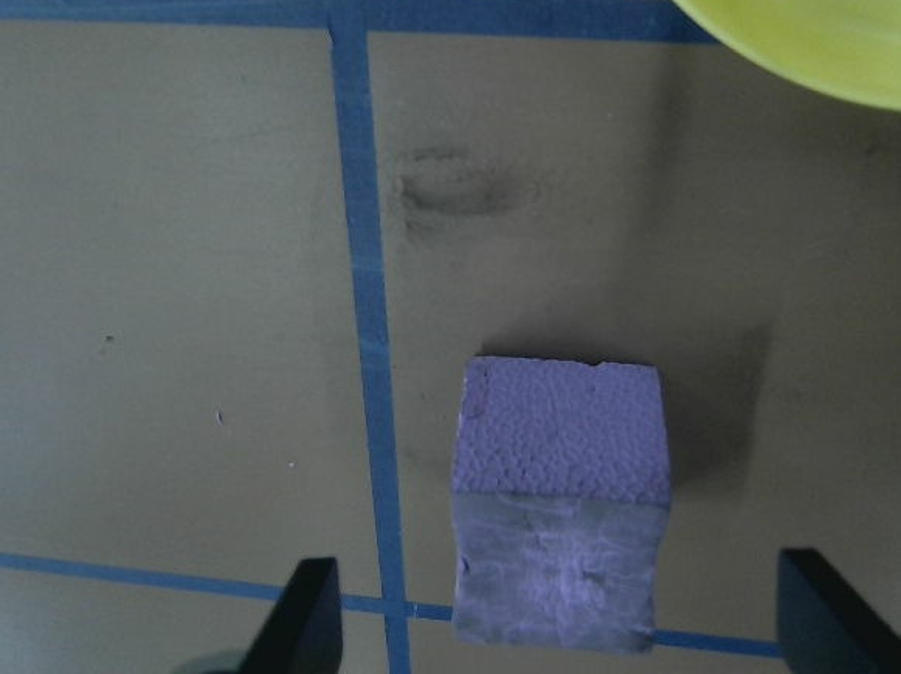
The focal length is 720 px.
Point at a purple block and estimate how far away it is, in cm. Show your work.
Pixel: (566, 519)
Edge pixels: (452, 495), (668, 512)
Size in the image = sqrt((668 - 452)^2 + (512 - 495)^2) = 217 px
Real size ≈ 5.4 cm
Depth = focal length * real size / size in the image = 720 * 5.4 / 217 = 17.9 cm
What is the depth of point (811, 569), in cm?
13.3
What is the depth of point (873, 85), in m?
0.159
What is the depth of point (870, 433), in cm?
22.9
